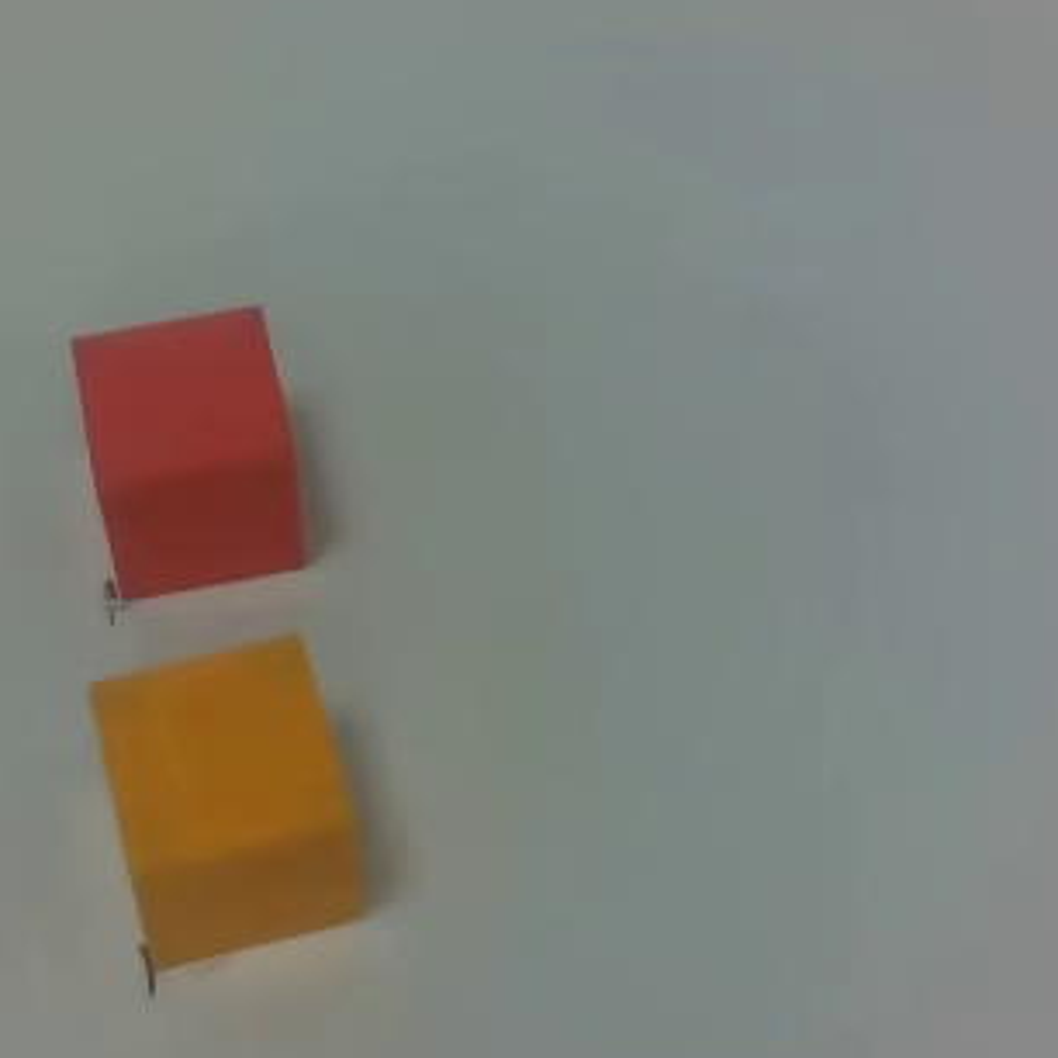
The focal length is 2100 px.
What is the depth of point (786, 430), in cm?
47.7
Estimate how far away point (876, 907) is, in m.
0.40
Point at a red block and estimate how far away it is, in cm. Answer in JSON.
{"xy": [181, 402], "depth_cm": 42.4}
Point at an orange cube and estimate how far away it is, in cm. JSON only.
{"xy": [229, 790], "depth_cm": 37.2}
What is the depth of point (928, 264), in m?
0.51
